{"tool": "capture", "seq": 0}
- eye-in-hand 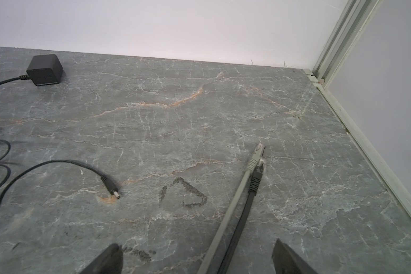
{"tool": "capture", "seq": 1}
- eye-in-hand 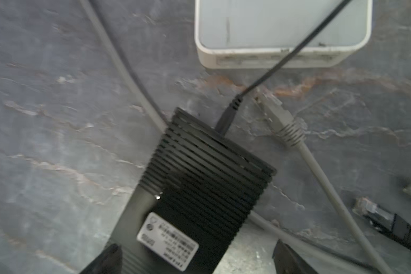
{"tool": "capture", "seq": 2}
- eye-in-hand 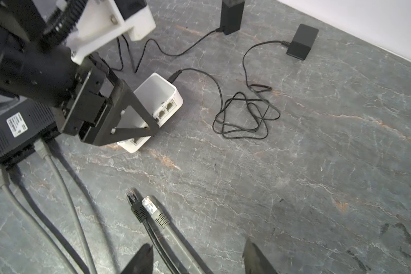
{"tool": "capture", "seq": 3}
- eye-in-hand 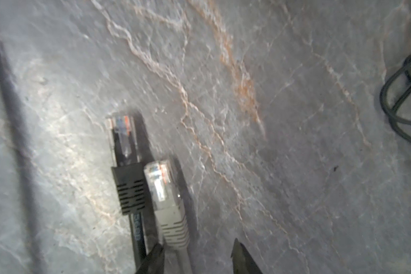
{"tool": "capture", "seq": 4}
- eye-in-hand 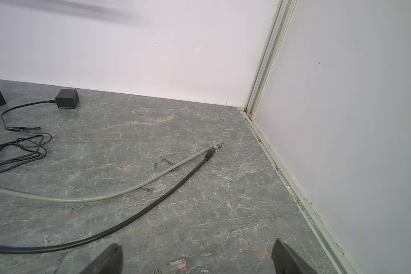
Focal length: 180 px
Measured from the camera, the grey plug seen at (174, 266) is 8.0 in away.
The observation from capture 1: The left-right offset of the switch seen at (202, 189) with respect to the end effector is 0.2 in right.
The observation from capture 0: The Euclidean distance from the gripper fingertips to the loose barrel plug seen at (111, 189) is 5.0 in.
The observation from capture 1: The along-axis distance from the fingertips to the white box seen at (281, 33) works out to 2.6 in.
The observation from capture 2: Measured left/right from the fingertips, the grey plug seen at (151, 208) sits 2.3 in left.
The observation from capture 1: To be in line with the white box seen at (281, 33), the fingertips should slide 2.1 in right.
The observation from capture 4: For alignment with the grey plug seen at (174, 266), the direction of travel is left.
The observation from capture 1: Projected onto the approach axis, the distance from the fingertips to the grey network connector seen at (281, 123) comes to 2.4 in.
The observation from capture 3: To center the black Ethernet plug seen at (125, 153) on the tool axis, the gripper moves 1.2 in left and 2.0 in up.
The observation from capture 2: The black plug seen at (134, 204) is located 6.2 in from the end effector's fingertips.
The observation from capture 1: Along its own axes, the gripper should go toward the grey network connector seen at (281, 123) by 2.4 in right and 1.9 in up.
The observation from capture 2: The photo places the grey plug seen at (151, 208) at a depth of 9.0 in.
